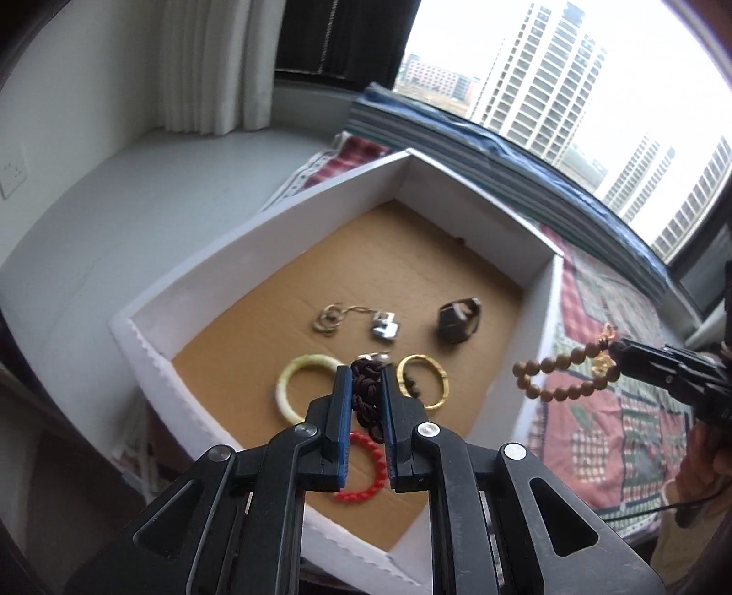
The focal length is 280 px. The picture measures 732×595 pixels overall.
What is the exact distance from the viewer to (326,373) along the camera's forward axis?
281 millimetres

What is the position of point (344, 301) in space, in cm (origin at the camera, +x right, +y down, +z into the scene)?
(-2.3, -0.2, 34.0)

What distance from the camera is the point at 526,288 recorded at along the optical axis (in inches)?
17.06

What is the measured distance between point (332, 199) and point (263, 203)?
16.5 cm

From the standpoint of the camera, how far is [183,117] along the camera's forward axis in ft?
1.685

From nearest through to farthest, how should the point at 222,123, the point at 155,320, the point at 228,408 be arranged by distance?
the point at 155,320
the point at 228,408
the point at 222,123

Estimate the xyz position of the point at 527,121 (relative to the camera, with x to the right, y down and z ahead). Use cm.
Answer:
(46.4, -51.3, 57.8)

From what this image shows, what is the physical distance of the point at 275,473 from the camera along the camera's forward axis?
61 mm

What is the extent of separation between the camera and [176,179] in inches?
16.97

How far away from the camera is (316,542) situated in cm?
11.6

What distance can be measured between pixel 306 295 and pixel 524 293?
36.1 cm

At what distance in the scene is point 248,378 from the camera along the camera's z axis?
25.9cm

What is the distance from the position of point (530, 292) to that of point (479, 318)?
13.1 cm

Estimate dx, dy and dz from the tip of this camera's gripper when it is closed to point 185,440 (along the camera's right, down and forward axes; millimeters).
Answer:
(-108, 48, 2)

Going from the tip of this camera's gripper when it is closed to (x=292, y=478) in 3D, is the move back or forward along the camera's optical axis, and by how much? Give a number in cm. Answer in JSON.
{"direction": "back", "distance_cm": 7.0}

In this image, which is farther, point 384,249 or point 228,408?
point 384,249

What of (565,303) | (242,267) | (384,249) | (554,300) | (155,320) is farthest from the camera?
(565,303)

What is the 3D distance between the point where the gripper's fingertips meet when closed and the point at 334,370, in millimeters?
157

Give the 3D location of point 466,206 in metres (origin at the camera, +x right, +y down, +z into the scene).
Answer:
(0.169, -0.158, 0.423)

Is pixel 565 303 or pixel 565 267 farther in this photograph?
pixel 565 267

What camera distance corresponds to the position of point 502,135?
635mm

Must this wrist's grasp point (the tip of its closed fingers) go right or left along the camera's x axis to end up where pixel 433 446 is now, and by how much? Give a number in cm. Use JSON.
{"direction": "right", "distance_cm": 2.1}

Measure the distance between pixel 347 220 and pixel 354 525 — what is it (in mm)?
393

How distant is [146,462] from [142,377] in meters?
0.121

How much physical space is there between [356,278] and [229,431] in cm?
23.7

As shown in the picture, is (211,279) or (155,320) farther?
(211,279)

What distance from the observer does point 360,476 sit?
9.00 inches
